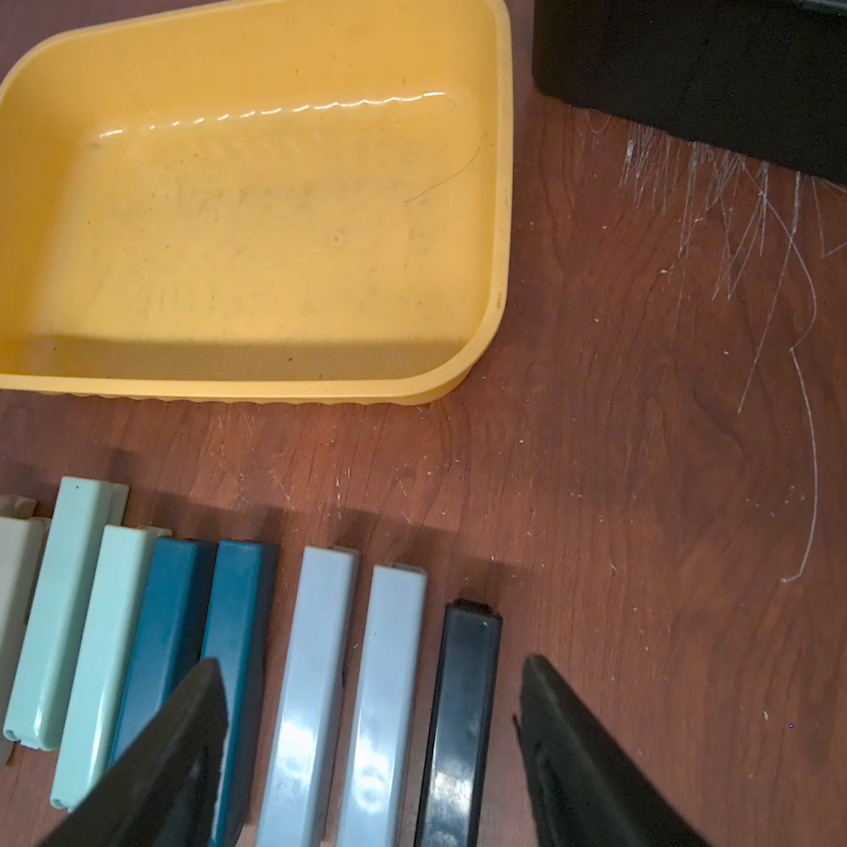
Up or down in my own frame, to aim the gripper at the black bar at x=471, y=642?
It's down in the gripper's frame.

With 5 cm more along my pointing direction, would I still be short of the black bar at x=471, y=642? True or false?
true

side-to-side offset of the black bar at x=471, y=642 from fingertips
Just about 0.040 m right.

